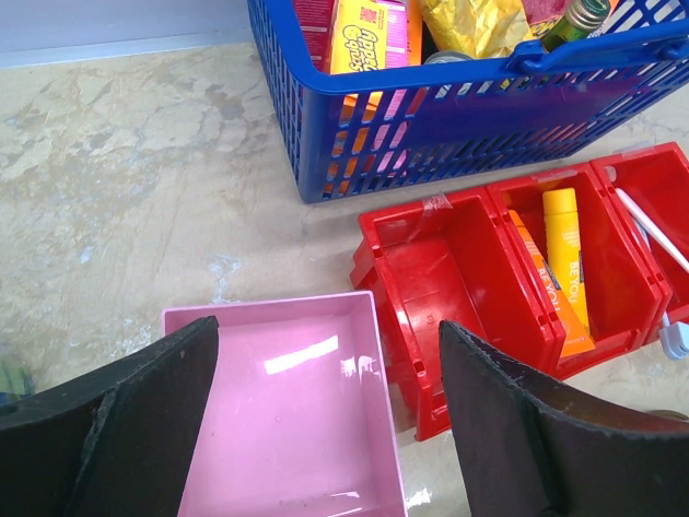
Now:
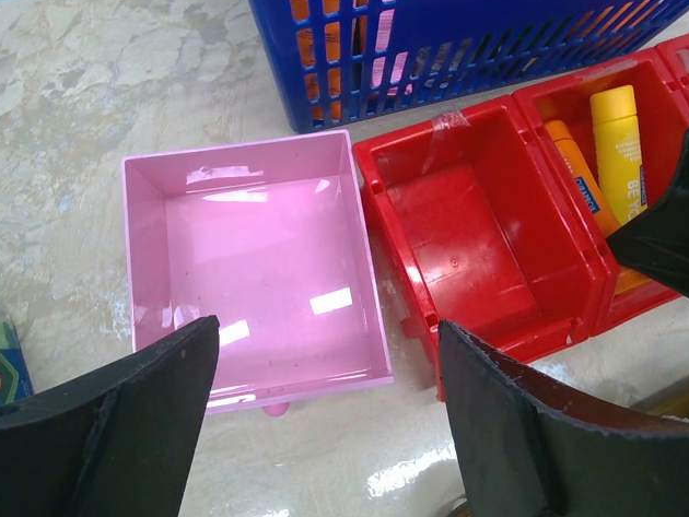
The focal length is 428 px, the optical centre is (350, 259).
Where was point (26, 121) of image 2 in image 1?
[52, 176]
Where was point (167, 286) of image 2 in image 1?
hidden
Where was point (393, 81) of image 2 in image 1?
[394, 168]
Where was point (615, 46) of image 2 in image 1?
[559, 150]
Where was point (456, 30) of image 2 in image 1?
[451, 135]
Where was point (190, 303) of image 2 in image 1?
hidden
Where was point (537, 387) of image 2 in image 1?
on the gripper
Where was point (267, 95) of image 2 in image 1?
[278, 168]
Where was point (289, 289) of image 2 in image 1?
[298, 340]
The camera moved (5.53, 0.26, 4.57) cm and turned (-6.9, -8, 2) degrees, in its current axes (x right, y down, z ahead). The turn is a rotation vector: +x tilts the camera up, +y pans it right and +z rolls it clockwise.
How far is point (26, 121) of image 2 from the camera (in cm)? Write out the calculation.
In image 1: (52, 176)
Lens distortion: small
Corrected for the turn = (52, 176) rotated by (6.9, 8, -2) degrees = (123, 139)
Disparity in x = 123 - 26 = 97 px
Pixels from centre = 123 - 350 = -227 px
Depth = (focal length * move right - pixels from centre * move ahead) / disparity = (428 * 5.53 - (-227) * 4.57) / 97 = (2366.84 - (-1037.39)) / 97 = 3404.23 / 97 = 35.1 cm
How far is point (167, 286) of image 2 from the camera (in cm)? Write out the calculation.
In image 1: hidden, so can't triangulate
Depth by eye ≈ 31.6 cm
